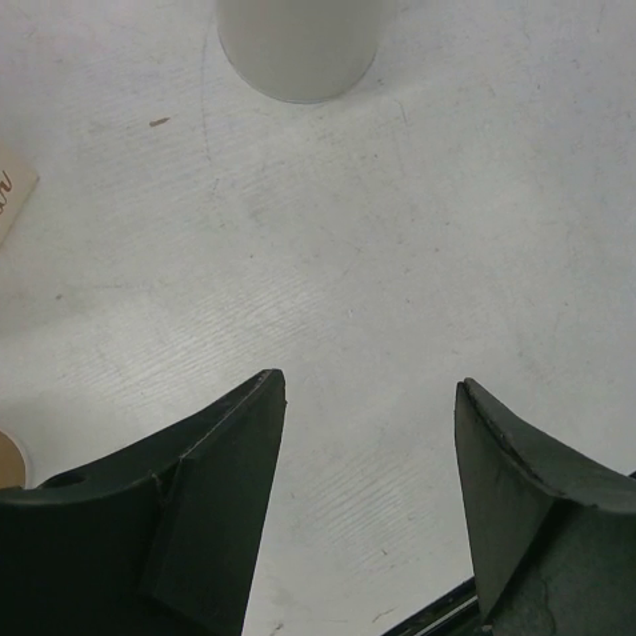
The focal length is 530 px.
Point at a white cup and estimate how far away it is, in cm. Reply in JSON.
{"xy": [300, 50], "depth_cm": 29.4}
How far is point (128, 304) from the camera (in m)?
0.312
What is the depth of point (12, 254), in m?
0.304
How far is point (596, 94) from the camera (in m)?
0.383
